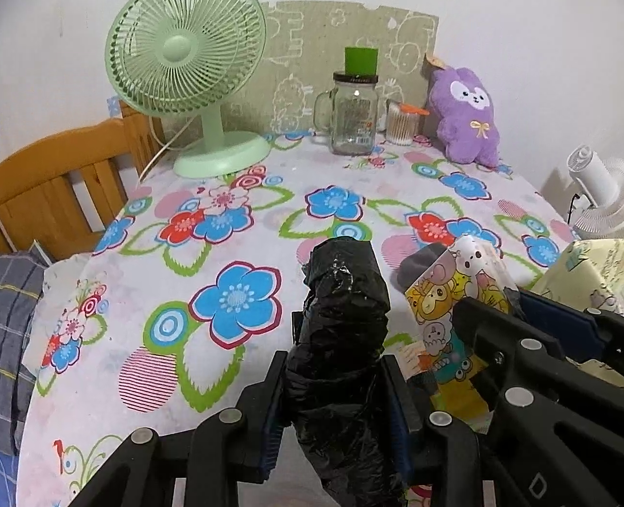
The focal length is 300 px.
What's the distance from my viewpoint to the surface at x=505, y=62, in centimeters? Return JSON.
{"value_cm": 46.7}

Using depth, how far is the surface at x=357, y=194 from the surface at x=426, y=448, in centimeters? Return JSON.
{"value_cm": 34.8}

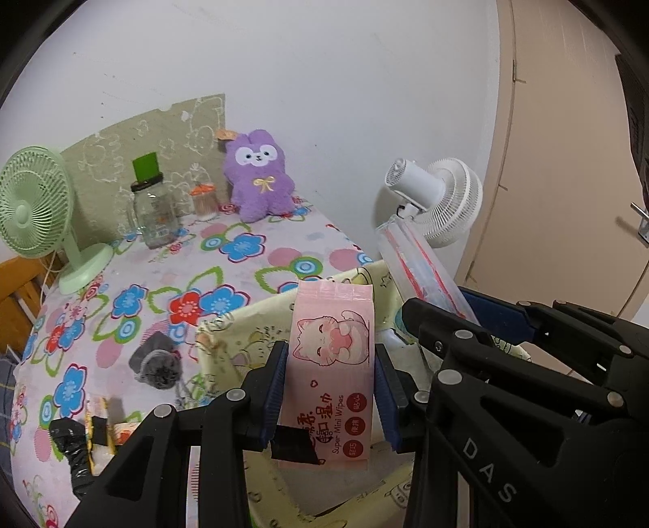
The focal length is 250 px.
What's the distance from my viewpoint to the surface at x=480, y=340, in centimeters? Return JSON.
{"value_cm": 7.9}

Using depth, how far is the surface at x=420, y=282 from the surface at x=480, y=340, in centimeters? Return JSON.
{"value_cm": 6.2}

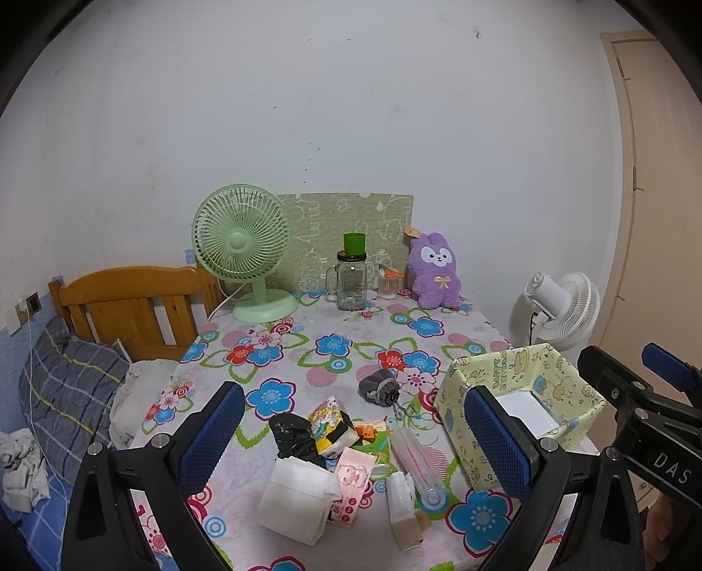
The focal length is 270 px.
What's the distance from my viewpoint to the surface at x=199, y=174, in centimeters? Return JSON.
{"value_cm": 60.9}

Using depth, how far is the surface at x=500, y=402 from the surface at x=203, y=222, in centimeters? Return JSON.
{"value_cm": 63.8}

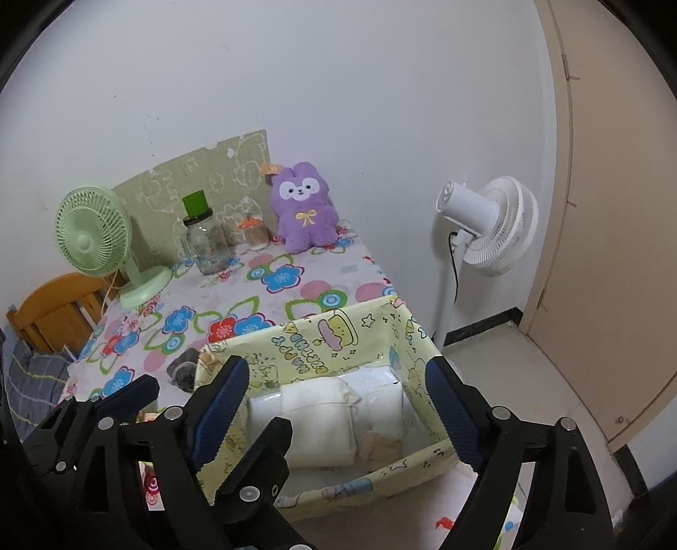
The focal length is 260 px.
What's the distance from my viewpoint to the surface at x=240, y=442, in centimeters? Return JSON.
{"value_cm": 21.2}

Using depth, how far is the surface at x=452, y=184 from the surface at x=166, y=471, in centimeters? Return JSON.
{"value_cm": 68.9}

